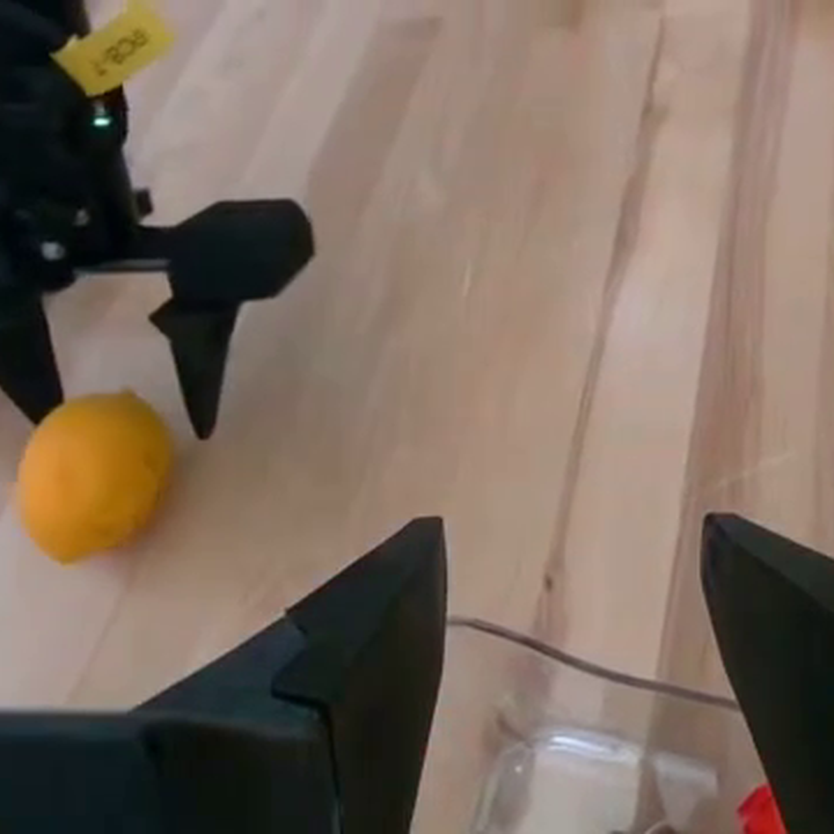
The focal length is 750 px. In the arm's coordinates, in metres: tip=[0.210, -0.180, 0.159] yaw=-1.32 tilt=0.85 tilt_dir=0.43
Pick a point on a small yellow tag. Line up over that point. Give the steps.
Small yellow tag: at (105, 56)
Going straight down, the gripper lands at: (631, 706)
Gap right in the image ≈ -0.157 m
Gap up in the image ≈ 0.202 m
Image right, in the arm's axes = (cos(yaw), sin(yaw)) = (cos(-1.32), sin(-1.32)) = (0.248, -0.969)
Image up, in the arm's axes = (-sin(yaw), cos(yaw)) = (0.969, 0.248)
Move = gap right · image right + gap up · image up = -0.157 · (0.248, -0.969) + 0.202 · (0.969, 0.248) = (0.157, 0.202) m
New position = tip + move = (0.210, -0.180) + (0.157, 0.202) = (0.367, 0.022) m
Distance to move = √(0.157² + 0.202²) = 0.256 m
Lined up before moving (within 0.02 m)? 0.256 ≥ 0.02, so no
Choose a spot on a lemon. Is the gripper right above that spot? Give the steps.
Lemon: at (100, 452)
Going straight down, the gripper lands at: (631, 706)
Gap right in the image ≈ -0.222 m
Gap up in the image ≈ 0.111 m
Image right, in the arm's axes = (cos(yaw), sin(yaw)) = (cos(-1.32), sin(-1.32)) = (0.248, -0.969)
Image up, in the arm's axes = (-sin(yaw), cos(yaw)) = (0.969, 0.248)
Move = gap right · image right + gap up · image up = -0.222 · (0.248, -0.969) + 0.111 · (0.969, 0.248) = (0.053, 0.243) m
New position = tip + move = (0.210, -0.180) + (0.053, 0.243) = (0.263, 0.063) m
Distance to move = √(0.053² + 0.243²) = 0.249 m
Lined up (within 0.02 m)? 0.249 ≥ 0.02, so no
